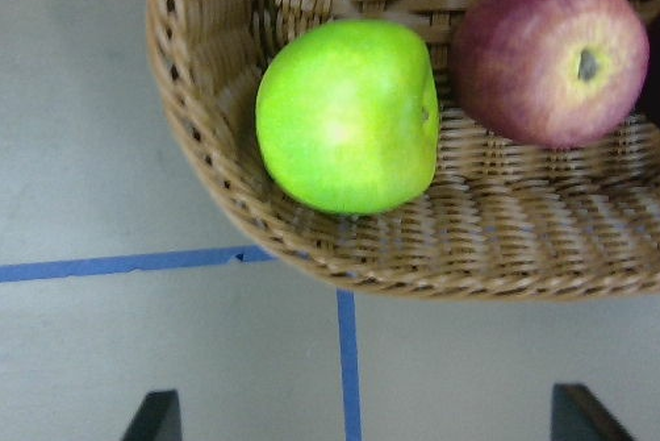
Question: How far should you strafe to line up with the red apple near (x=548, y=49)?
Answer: Right by 79 millimetres.

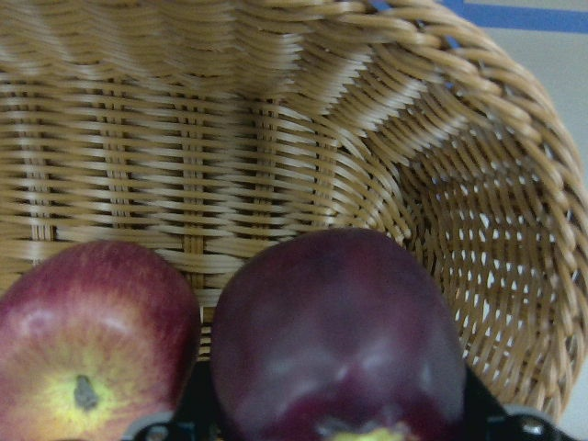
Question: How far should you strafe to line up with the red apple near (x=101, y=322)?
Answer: Left by 72 millimetres.

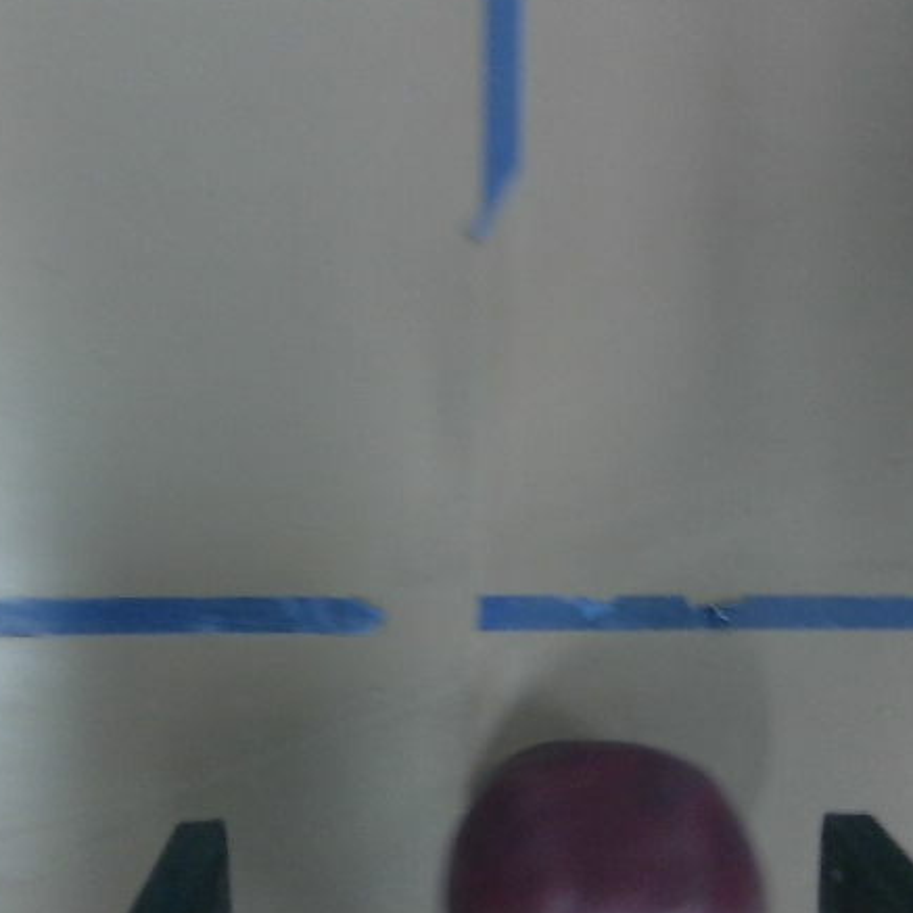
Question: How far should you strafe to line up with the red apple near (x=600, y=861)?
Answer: Right by 21 millimetres.

